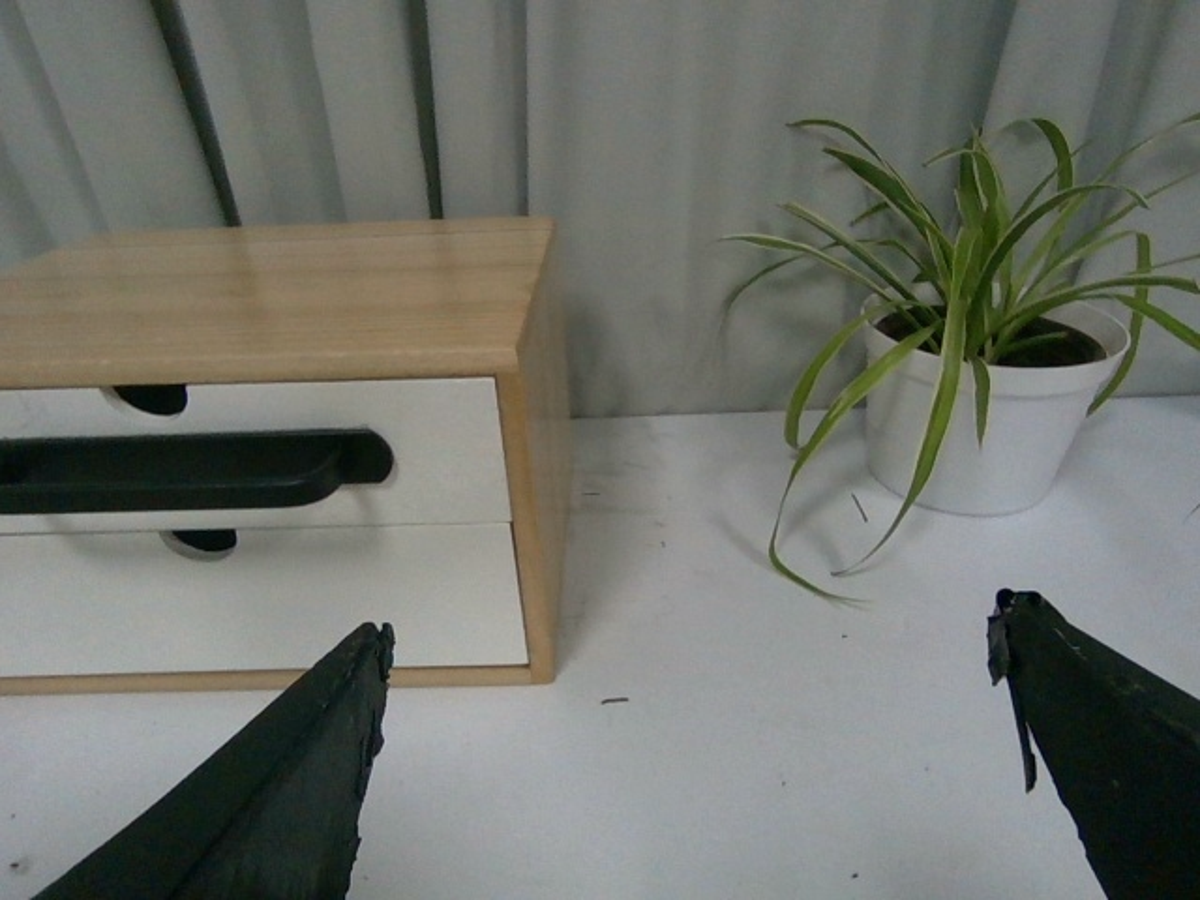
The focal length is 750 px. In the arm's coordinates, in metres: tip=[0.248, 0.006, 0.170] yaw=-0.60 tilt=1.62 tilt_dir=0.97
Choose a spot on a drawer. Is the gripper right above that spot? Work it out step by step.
Drawer: at (441, 437)
Spot straight below the gripper: below the image
Gap right in the image ≈ -0.083 m
Gap up in the image ≈ 0.223 m
Image right, in the arm's axes = (cos(yaw), sin(yaw)) = (cos(-0.60), sin(-0.60)) = (0.825, -0.565)
Image up, in the arm's axes = (-sin(yaw), cos(yaw)) = (0.565, 0.825)
Move = gap right × image right + gap up × image up = -0.083 × (0.825, -0.565) + 0.223 × (0.565, 0.825) = (0.058, 0.231) m
New position = tip + move = (0.248, 0.006) + (0.058, 0.231) = (0.306, 0.237) m
Distance to move = √(0.058² + 0.231²) = 0.238 m
Lined up (within 0.02 m)? 0.238 ≥ 0.02, so no
